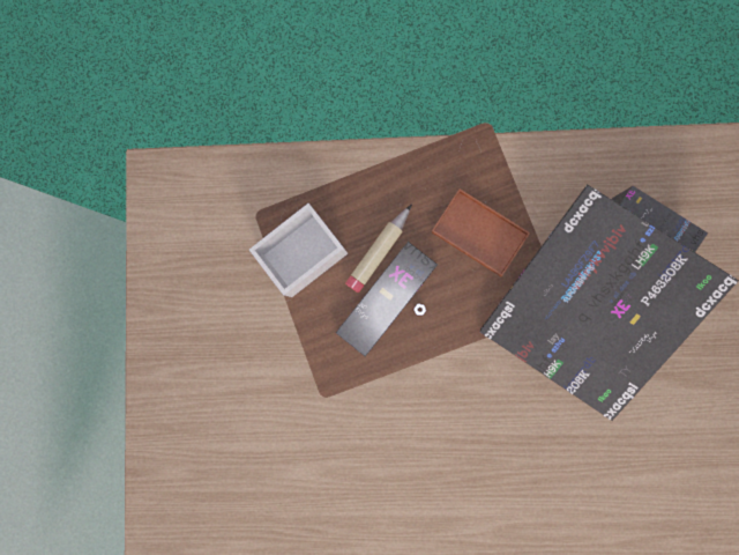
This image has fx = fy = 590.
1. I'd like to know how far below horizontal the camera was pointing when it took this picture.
85 degrees.
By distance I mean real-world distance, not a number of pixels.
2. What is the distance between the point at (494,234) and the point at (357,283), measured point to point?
5.9 inches.
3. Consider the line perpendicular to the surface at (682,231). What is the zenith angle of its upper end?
0 degrees.
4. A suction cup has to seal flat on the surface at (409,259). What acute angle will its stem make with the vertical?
0 degrees.
